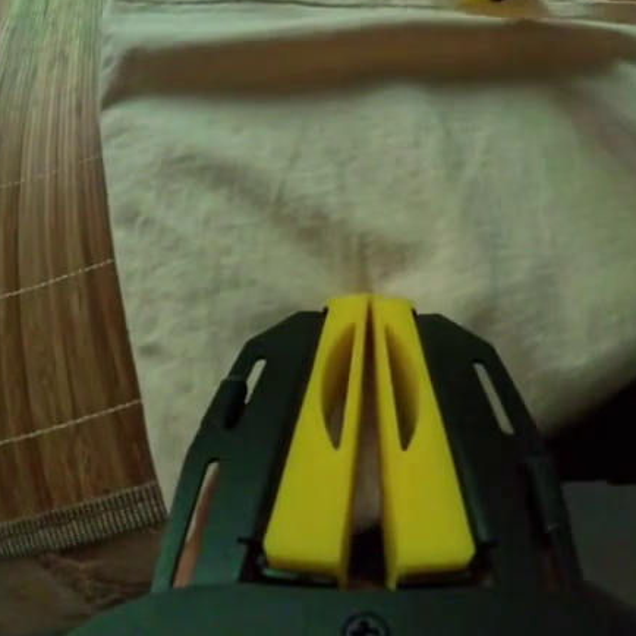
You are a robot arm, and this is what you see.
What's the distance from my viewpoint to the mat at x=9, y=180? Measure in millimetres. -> 353 mm
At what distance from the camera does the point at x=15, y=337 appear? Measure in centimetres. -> 30.4 cm
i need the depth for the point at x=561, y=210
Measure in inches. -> 14.8 in
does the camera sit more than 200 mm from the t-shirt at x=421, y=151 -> yes
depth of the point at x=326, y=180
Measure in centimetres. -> 36.9 cm
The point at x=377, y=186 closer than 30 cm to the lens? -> no
